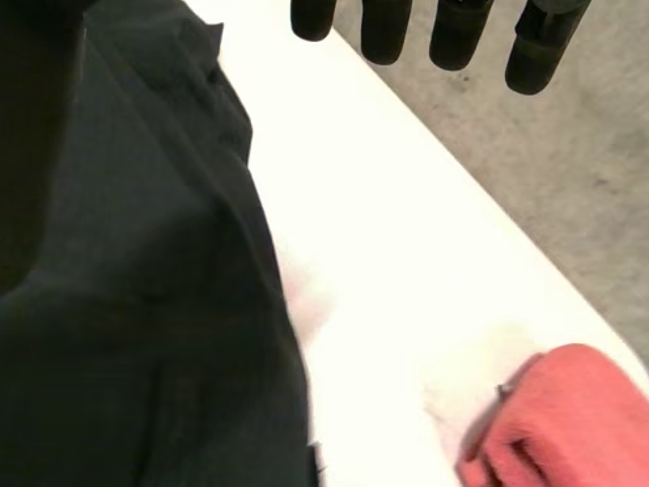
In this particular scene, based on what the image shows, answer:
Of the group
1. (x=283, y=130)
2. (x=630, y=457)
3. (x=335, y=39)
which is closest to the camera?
(x=630, y=457)

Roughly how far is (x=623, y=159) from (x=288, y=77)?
0.394 m

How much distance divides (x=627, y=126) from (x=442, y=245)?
25.5 centimetres

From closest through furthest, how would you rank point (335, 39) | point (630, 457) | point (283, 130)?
point (630, 457) < point (283, 130) < point (335, 39)

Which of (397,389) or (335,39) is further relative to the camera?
(335,39)

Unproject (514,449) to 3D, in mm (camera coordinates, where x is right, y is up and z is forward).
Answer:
(125, -136, 347)

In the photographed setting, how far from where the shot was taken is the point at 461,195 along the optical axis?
0.646 m

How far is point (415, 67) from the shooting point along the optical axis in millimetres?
688

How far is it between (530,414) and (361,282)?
0.519 ft

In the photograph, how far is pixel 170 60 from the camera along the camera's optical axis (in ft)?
1.257

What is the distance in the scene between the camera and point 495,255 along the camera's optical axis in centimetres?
61.4

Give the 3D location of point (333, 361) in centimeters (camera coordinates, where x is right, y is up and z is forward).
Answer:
(0.6, -8.3, 36.2)

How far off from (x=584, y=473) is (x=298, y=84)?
44.2 centimetres

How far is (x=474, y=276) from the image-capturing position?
1.826ft

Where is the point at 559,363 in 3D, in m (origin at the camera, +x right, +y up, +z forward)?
(0.190, -0.097, 0.429)

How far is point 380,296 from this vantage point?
1.434 ft

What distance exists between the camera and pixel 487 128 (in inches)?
26.54

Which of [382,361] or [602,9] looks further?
[602,9]

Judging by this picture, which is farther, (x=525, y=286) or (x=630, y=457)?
(x=525, y=286)

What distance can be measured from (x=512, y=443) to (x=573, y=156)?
16.16 inches

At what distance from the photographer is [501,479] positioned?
34.2 cm

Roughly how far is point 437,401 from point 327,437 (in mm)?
111

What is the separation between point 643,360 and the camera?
2.260ft
